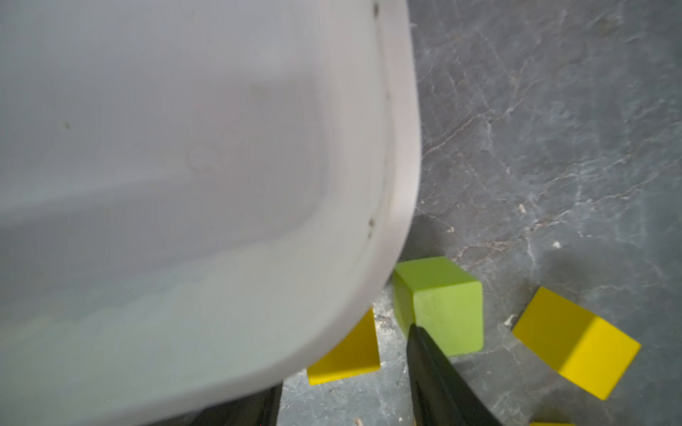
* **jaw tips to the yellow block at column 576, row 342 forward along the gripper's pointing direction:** 0.7 cm.
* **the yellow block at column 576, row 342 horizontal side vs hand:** Right.
